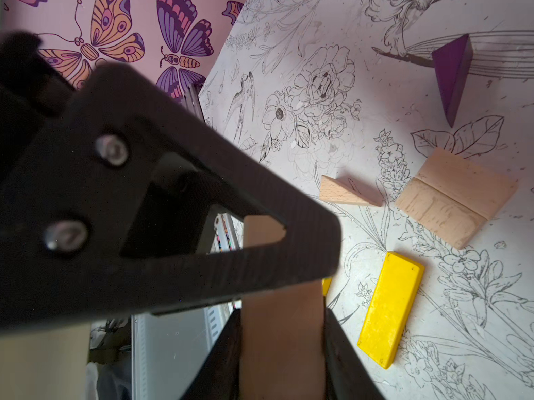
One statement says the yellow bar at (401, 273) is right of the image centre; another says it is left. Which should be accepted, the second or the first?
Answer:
the first
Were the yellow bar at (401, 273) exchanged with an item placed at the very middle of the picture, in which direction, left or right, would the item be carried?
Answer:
right
